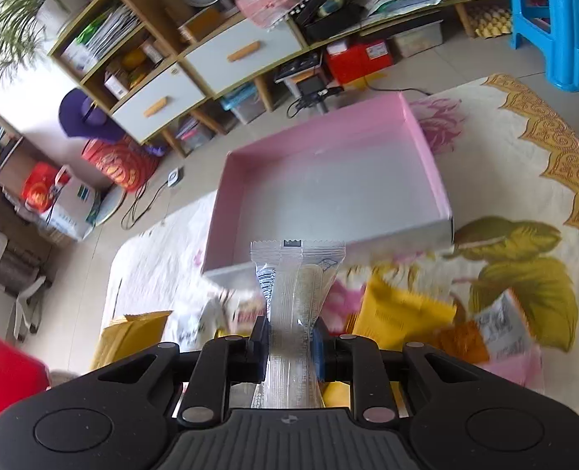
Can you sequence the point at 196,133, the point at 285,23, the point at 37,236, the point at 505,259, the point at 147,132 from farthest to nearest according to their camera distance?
the point at 37,236
the point at 196,133
the point at 147,132
the point at 285,23
the point at 505,259

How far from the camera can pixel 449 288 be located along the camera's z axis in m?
0.230

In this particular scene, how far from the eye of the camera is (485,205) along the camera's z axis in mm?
249

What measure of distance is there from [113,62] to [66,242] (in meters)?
1.209

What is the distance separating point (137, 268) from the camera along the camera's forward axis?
1.537 ft

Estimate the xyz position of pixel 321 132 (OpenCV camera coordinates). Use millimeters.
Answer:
(40, -129, 373)

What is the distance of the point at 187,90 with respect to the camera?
98.5cm

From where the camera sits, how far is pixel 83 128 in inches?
40.72

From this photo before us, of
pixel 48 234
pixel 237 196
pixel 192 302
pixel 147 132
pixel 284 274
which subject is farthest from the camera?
pixel 48 234

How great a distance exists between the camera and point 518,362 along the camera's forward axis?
0.150 metres

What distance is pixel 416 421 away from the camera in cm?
5.0

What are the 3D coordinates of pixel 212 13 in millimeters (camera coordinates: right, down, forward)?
(-255, -739, 808)

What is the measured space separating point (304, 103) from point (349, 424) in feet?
3.184

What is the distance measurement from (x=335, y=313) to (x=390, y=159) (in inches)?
7.30

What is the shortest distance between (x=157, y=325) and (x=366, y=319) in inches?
6.20

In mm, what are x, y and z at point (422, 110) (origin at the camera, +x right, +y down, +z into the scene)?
(170, -162, 349)

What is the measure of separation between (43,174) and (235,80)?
1.145m

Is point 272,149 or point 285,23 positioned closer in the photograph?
point 272,149

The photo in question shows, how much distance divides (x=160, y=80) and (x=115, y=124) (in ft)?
1.128

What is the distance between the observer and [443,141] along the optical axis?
310 millimetres

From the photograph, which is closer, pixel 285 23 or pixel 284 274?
pixel 284 274

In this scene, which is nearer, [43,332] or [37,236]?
[43,332]

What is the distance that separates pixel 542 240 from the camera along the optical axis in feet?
0.668
